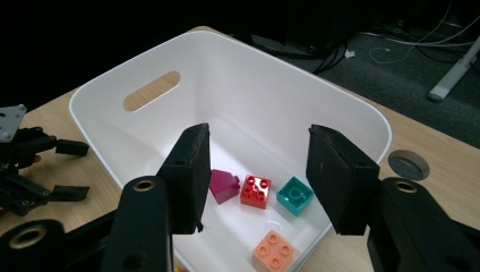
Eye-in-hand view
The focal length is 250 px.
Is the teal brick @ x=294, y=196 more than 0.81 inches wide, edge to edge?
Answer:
yes
